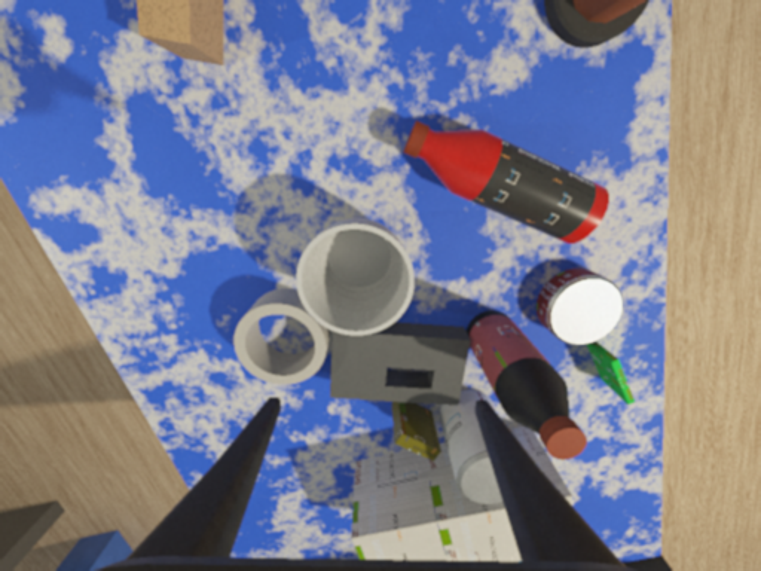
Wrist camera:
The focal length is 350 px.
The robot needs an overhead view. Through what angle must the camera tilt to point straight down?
approximately 20°
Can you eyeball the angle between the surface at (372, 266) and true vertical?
approximately 90°
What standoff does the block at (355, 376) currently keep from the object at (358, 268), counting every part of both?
approximately 0.03 meters
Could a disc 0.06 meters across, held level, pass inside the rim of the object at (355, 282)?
yes
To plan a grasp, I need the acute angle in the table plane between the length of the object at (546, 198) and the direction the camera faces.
approximately 64°
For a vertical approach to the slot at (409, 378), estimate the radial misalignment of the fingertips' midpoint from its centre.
approximately 0.17 meters
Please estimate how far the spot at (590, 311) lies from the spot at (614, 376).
approximately 0.09 meters
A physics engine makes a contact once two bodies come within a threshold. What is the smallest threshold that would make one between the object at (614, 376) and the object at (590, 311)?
approximately 0.02 meters
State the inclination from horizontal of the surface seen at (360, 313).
approximately 85°
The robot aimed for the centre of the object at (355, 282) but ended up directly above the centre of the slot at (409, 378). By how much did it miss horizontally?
approximately 0.15 meters
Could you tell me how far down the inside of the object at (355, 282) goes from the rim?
approximately 0.09 meters
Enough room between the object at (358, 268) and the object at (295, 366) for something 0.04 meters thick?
no
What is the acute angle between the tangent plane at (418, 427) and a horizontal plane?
approximately 90°
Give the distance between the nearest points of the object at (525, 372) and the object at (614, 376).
approximately 0.09 meters
